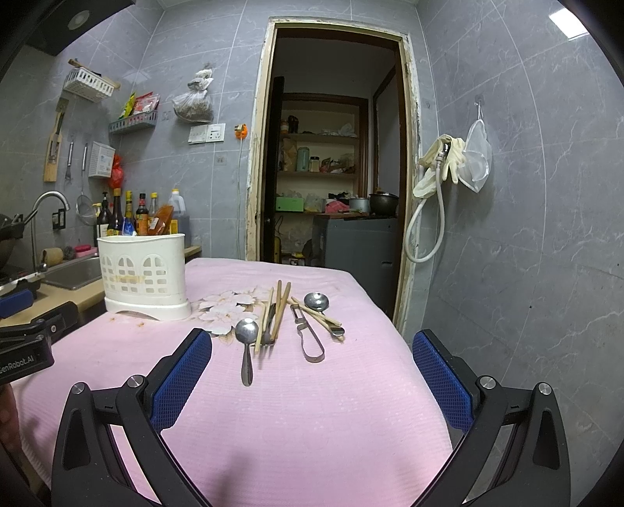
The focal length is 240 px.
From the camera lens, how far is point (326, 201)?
2143 millimetres

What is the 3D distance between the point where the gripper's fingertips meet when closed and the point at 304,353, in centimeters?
16.0

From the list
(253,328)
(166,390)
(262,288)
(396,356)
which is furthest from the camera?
(262,288)

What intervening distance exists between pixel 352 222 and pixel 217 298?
3.505 feet

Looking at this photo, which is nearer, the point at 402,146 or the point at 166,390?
the point at 166,390

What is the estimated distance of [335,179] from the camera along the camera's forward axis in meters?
2.235

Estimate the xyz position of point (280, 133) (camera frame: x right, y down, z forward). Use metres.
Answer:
(-0.265, -1.139, 1.939)

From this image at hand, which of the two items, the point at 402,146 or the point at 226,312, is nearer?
the point at 226,312

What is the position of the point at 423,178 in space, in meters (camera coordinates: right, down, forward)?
(0.474, -0.341, 0.877)

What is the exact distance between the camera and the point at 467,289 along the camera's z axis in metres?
0.749

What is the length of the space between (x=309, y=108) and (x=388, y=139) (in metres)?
0.962

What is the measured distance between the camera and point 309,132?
2098mm

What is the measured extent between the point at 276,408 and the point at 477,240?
32.91 inches

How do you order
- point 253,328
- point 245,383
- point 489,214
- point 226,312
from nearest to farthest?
point 245,383 < point 253,328 < point 226,312 < point 489,214

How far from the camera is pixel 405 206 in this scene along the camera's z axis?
1.040 meters

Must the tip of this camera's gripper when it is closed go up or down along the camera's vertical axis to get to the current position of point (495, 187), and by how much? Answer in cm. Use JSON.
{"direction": "up", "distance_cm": 27.3}

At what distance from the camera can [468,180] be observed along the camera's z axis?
2.115 ft

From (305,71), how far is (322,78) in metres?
0.186

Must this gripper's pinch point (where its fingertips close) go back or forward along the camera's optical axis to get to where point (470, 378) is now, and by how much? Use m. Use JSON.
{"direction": "back", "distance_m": 0.066}

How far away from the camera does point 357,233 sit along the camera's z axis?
4.513ft

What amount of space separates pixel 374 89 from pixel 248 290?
2288mm

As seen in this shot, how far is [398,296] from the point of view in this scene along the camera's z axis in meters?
1.119

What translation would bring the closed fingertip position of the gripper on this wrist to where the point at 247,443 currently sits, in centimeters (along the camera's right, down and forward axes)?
(-4.8, 10.1, 0.8)

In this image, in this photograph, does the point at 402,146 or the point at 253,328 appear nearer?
the point at 253,328

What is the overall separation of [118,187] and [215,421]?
1191 millimetres

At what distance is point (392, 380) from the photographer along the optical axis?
0.218 meters

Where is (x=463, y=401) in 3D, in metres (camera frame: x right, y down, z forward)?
(0.051, 0.047, 0.057)
